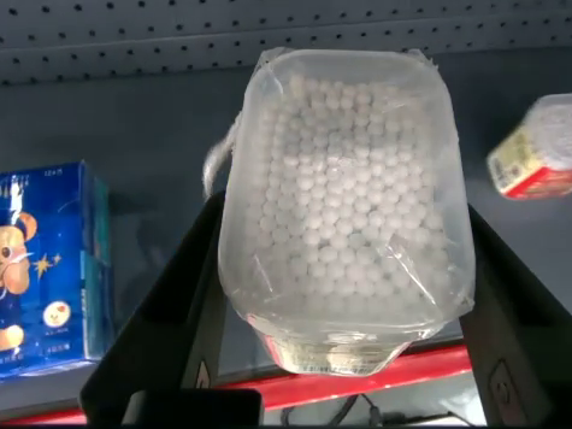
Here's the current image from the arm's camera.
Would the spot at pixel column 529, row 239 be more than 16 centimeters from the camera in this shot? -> yes
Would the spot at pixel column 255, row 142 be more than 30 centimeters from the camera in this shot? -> no
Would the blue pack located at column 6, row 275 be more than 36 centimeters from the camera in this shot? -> no
